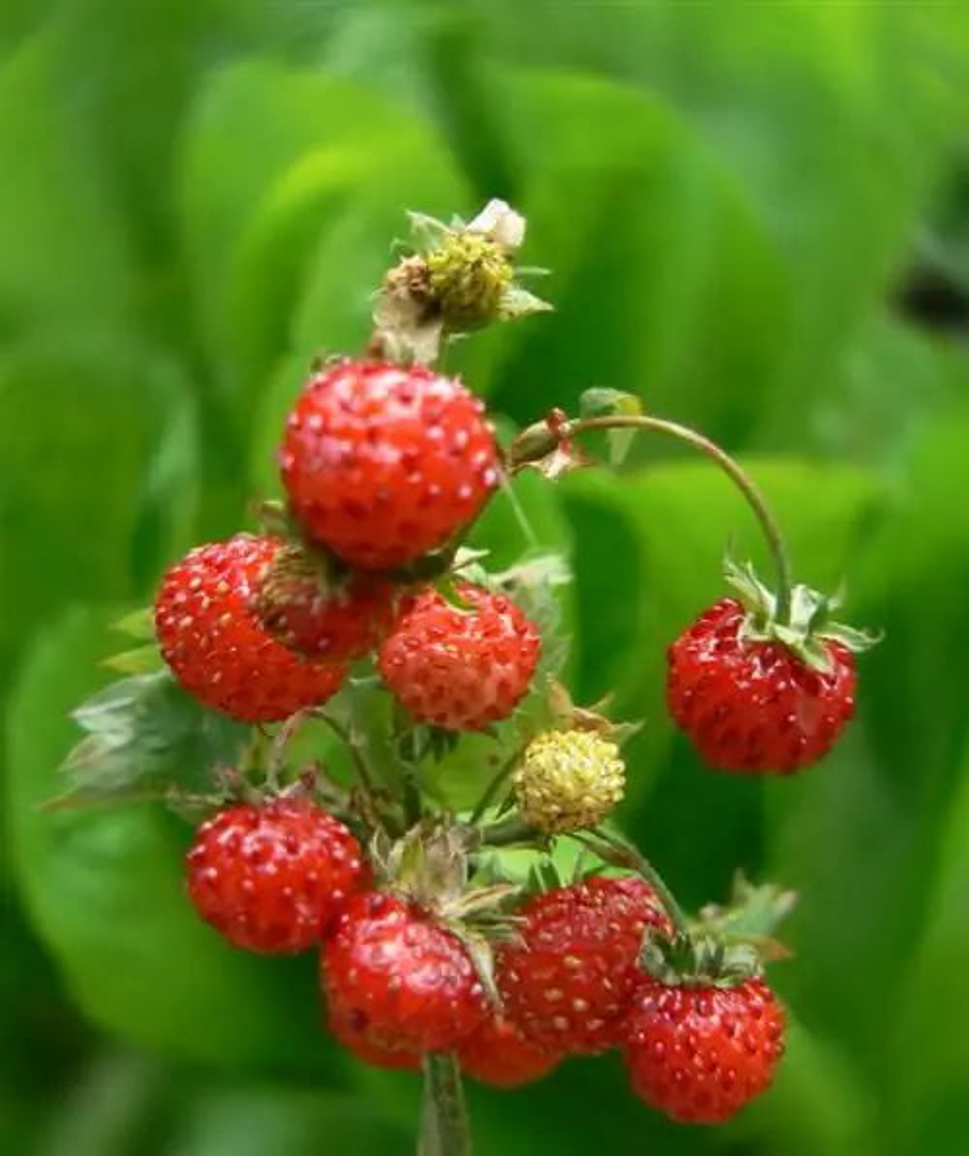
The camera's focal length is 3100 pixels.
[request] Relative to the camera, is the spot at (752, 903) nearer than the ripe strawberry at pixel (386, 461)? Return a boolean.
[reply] False
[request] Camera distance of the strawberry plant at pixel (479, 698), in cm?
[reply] I'd estimate 19.7 centimeters.
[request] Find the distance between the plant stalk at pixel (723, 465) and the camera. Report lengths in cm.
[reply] It's roughly 19.4 centimeters from the lens.
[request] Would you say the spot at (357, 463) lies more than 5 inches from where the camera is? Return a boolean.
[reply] True
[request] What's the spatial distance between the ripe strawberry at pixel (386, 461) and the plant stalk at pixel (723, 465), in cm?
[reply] Approximately 2.7 centimeters.
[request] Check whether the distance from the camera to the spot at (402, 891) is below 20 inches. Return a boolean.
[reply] True
